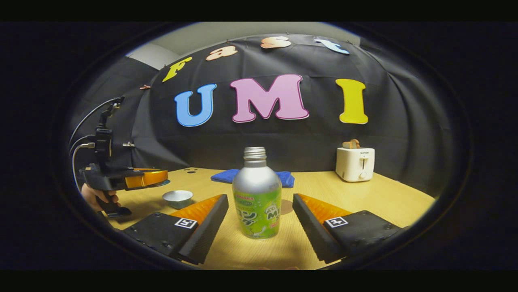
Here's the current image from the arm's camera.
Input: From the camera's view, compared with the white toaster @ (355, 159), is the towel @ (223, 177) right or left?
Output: left
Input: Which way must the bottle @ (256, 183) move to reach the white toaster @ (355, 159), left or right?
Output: right
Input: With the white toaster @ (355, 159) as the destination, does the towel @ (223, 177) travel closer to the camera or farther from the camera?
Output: closer
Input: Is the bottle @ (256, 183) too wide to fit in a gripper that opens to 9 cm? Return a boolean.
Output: False
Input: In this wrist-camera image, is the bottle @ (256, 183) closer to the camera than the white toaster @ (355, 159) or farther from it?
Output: closer
